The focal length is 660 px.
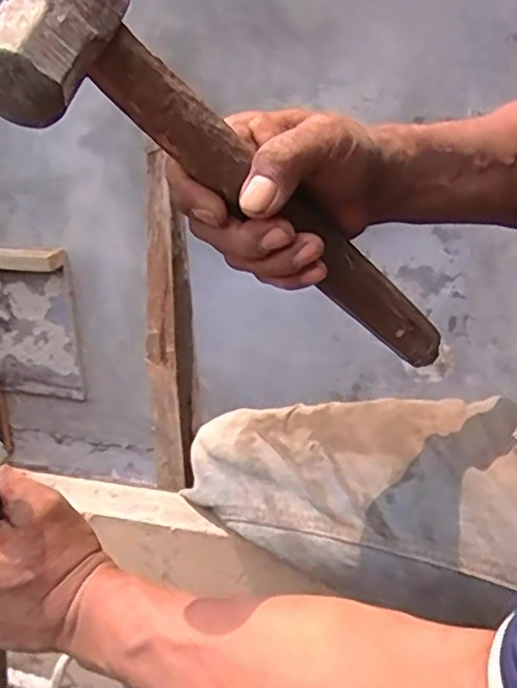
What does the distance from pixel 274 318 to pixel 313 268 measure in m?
1.074

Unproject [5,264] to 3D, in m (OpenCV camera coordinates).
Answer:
(-0.594, -0.188, 1.556)

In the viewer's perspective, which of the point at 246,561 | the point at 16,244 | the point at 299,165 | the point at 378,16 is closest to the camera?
the point at 299,165

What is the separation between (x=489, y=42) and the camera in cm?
111.2

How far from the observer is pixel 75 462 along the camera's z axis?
181.2 centimetres

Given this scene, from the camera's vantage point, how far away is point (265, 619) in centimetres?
31.6

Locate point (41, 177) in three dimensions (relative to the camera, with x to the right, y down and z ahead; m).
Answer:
(-0.496, -0.381, 1.503)

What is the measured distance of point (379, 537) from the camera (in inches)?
18.54

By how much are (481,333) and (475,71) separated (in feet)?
1.657

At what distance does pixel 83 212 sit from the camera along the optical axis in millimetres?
1516

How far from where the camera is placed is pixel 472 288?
1.301 meters

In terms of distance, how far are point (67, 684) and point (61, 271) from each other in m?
1.155

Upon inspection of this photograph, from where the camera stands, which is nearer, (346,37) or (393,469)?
(393,469)

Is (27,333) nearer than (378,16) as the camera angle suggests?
No

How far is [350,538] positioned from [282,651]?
20.1 cm

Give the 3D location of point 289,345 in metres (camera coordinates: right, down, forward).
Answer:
(0.068, 0.004, 1.439)

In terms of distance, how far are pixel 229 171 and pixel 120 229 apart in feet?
4.176

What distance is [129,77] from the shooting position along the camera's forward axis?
0.272 meters

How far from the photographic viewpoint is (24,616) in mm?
360

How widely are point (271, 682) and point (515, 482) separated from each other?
22.9 centimetres

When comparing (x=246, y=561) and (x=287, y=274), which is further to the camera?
(x=246, y=561)

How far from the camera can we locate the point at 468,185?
404 millimetres

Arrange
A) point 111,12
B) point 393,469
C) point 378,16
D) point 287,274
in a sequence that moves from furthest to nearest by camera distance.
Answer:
point 378,16 > point 393,469 > point 287,274 > point 111,12
